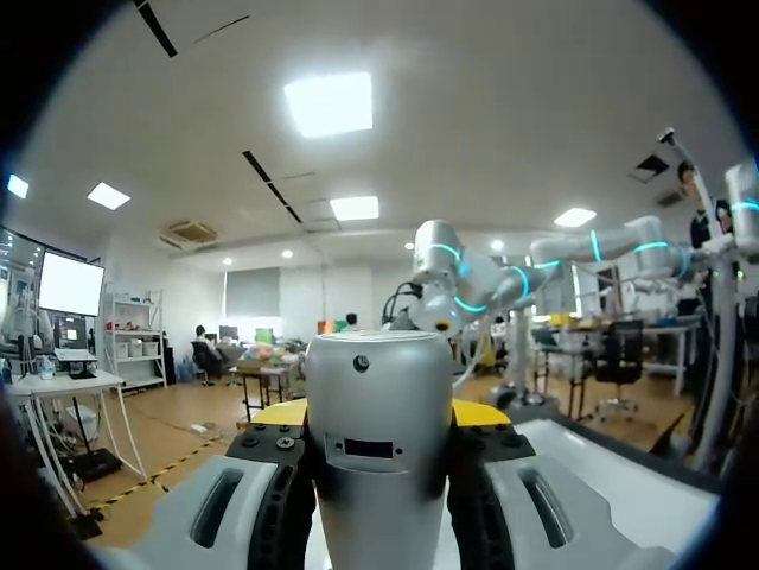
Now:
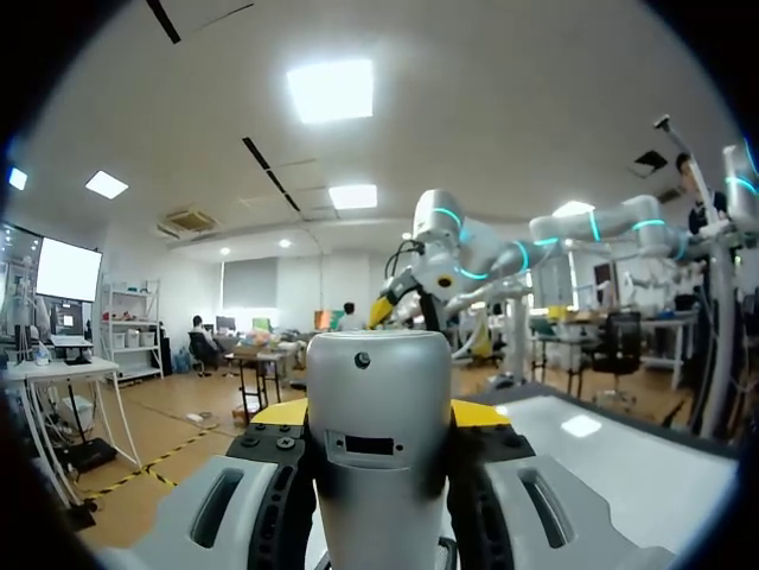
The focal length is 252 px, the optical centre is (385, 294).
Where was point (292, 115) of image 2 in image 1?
[291, 129]
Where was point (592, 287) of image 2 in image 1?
[595, 294]
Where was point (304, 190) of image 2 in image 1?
[305, 202]
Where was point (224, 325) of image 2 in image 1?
[227, 335]
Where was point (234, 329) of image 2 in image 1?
[237, 339]
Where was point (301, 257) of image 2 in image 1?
[304, 267]
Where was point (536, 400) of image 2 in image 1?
[534, 423]
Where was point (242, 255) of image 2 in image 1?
[245, 266]
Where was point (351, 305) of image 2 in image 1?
[354, 316]
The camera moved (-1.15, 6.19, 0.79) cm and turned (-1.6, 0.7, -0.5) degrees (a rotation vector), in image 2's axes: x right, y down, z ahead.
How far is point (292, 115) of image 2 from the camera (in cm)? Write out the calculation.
Match in image 1: (291, 129)
Lens distortion: too large to triangulate
Depth ≈ 159.8 cm
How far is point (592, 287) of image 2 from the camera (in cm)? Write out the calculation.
Match in image 1: (595, 294)
Lens distortion: too large to triangulate
Depth ≈ 399.0 cm
